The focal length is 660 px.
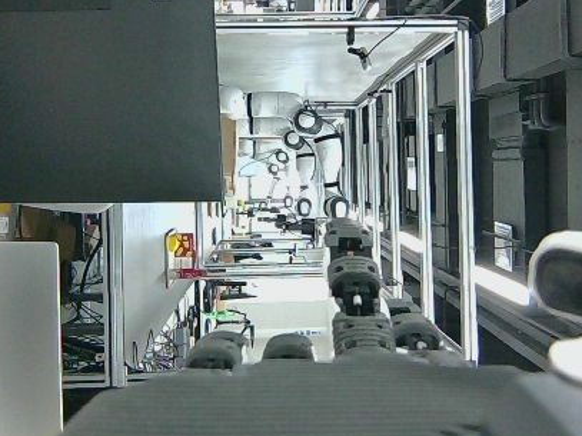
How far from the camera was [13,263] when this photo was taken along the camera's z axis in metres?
0.837

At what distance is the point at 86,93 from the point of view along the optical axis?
26.96 inches

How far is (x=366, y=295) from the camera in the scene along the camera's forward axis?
20.8 centimetres

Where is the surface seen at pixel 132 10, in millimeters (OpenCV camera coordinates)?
(-159, -207, 651)

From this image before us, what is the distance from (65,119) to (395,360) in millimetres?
651

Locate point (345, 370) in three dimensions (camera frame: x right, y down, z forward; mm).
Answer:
(9, 25, 109)

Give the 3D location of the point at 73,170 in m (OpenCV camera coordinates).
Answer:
(-0.237, -0.052, 0.719)

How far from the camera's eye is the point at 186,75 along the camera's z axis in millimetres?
675

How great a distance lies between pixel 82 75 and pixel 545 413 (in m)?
0.674

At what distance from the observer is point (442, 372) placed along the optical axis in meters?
0.110

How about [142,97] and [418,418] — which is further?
[142,97]

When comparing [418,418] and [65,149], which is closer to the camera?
[418,418]

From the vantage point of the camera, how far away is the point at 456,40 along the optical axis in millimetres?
2203

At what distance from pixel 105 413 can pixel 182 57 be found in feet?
2.007

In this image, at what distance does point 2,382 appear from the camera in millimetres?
860

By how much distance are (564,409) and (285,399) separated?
4.1 centimetres

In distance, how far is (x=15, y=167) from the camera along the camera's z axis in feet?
2.375

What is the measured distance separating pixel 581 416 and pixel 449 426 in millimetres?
22

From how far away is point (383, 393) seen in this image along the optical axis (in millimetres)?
100

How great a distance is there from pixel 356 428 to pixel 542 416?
2.6cm

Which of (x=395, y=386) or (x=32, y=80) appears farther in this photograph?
(x=32, y=80)
